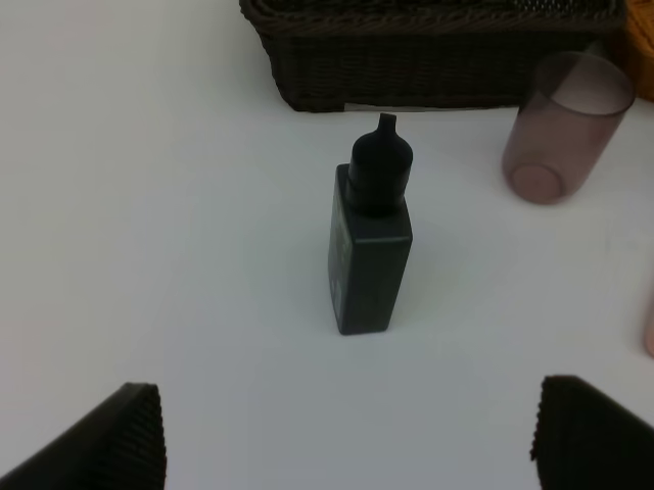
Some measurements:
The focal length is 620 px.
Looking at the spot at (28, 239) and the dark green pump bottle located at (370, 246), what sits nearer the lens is the dark green pump bottle located at (370, 246).
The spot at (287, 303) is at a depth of 43 centimetres.
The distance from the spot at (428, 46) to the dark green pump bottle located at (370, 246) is 22 centimetres.
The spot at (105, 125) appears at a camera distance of 52 centimetres.
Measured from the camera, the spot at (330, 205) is 48 centimetres away.
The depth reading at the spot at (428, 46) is 48 centimetres.
